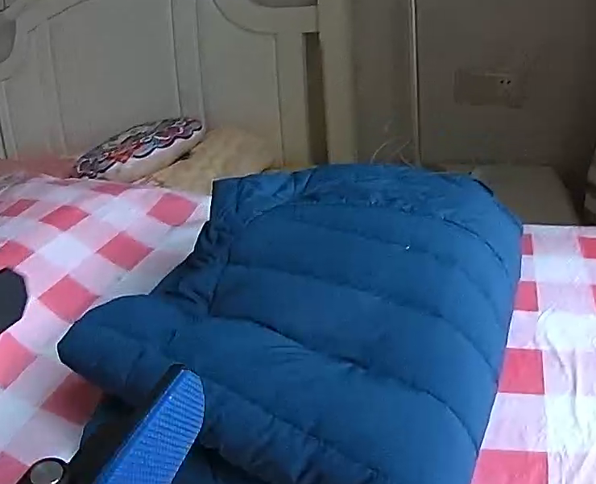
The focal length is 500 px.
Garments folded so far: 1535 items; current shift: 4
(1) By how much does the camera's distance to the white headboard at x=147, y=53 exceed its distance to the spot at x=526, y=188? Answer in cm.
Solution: 33 cm
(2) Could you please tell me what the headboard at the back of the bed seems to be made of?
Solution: Painted wood, it seems
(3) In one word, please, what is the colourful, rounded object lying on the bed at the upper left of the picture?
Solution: Pillow
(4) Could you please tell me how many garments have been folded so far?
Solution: So far, 1535 items have been folded.
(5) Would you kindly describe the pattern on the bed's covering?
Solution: It has a red or pink and white checked pattern.
